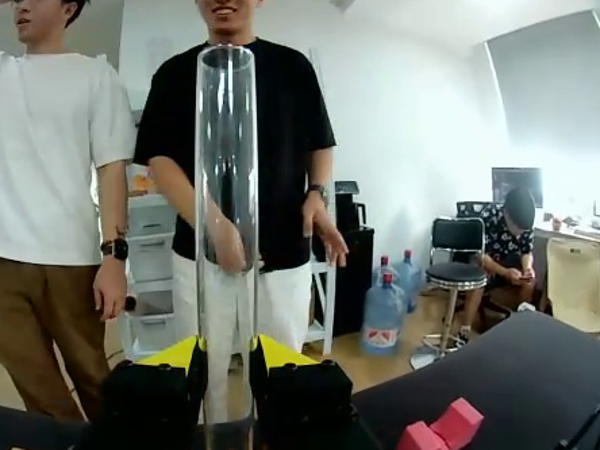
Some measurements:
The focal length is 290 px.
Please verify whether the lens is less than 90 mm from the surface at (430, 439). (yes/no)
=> No
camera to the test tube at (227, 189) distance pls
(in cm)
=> Approximately 9.2 cm.
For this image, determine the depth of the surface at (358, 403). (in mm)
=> I'd say 291 mm.
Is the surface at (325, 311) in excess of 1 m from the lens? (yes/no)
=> Yes
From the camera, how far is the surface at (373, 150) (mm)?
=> Depth: 2102 mm.
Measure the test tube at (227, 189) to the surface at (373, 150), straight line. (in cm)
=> roughly 217.0 cm
